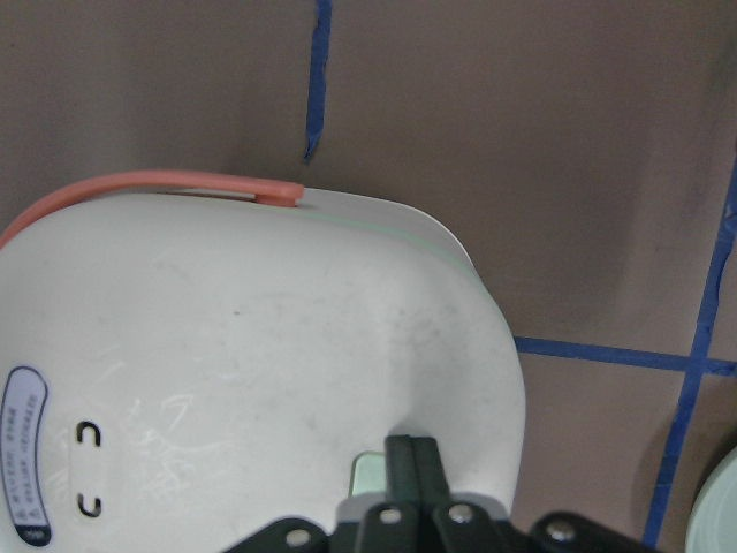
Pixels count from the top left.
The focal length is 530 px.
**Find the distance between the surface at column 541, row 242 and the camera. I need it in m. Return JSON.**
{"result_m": 0.31}

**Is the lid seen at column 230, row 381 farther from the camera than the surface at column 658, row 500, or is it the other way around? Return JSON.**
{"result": "surface at column 658, row 500"}

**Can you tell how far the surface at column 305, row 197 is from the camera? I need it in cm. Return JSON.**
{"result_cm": 21}

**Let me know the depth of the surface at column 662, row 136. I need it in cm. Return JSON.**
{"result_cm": 29}

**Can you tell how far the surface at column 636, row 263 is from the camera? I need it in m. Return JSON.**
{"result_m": 0.31}

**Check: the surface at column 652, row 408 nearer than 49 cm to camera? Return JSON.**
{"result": true}

